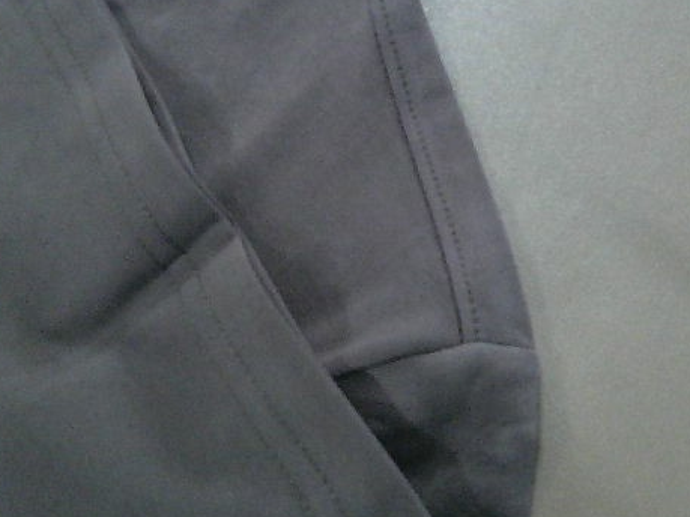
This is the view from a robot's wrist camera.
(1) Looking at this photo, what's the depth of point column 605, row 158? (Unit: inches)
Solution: 6.4 in
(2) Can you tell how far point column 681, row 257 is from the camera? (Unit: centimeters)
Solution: 15.6 cm
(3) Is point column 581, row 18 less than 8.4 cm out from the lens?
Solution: Nope
